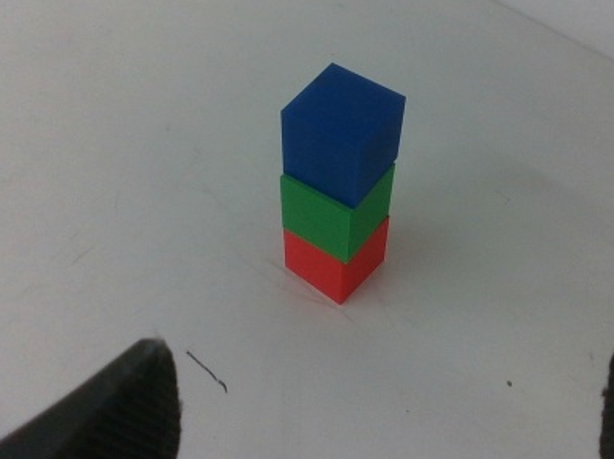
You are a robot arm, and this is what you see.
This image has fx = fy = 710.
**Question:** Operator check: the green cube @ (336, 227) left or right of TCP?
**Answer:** Confirmed: left.

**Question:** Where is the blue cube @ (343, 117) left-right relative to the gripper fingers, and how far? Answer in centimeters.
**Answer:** Roughly 1.3cm to the left for the blue cube @ (343, 117).

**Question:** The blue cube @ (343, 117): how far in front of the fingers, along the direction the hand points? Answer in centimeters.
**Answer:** Still 27.2cm.

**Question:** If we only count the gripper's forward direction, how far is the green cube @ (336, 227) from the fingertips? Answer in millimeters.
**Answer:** Around 289mm forward.

